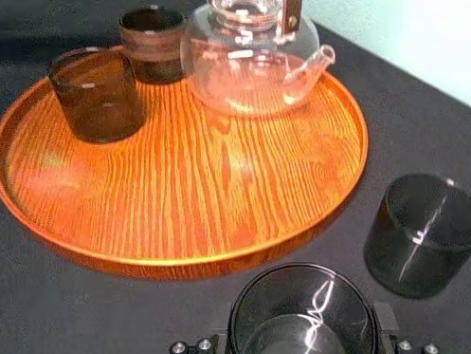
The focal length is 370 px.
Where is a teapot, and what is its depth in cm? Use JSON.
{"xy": [252, 55], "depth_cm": 33.4}
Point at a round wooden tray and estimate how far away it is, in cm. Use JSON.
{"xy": [208, 193], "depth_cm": 30.3}
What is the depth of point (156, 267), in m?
0.24
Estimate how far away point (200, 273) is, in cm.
24.7
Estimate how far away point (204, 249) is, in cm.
26.5
